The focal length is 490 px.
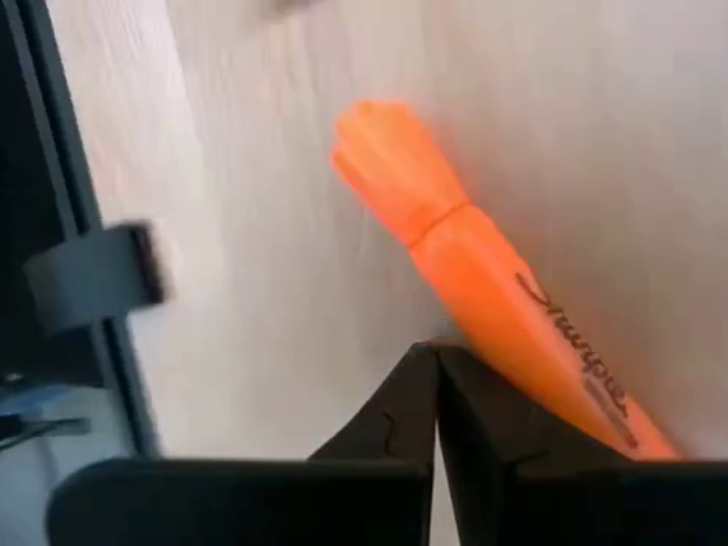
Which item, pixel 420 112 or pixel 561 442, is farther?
pixel 420 112

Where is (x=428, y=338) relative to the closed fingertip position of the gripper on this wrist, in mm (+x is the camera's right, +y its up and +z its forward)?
(-3, 6, -15)

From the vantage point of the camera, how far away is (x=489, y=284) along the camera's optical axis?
78 millimetres

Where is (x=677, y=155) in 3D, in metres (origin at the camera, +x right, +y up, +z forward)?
(0.045, 0.017, 0.068)

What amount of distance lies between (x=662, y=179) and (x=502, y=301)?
2.9 cm

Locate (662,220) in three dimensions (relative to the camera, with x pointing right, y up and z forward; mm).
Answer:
(44, 8, 70)

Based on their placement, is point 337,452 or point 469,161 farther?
point 469,161

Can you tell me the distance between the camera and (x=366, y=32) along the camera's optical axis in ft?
0.272

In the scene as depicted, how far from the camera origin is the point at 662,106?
0.224ft

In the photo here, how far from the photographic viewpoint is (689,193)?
69 mm

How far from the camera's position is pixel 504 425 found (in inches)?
2.62

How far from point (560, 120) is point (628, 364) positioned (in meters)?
0.040

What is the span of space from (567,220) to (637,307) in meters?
0.017

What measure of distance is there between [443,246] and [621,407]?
0.038 metres

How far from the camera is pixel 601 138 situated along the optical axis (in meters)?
0.072

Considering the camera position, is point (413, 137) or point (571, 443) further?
point (413, 137)

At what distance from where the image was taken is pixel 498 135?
7.7cm

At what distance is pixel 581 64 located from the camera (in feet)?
0.234

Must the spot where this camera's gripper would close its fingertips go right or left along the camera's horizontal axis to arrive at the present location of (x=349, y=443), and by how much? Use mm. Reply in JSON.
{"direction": "left", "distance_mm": 17}

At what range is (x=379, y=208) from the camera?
0.278ft

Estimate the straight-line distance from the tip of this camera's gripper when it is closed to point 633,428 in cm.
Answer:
4.4

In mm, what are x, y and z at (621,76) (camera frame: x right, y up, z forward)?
(38, 29, 70)

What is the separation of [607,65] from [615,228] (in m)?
0.024

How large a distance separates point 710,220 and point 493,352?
3.7 cm
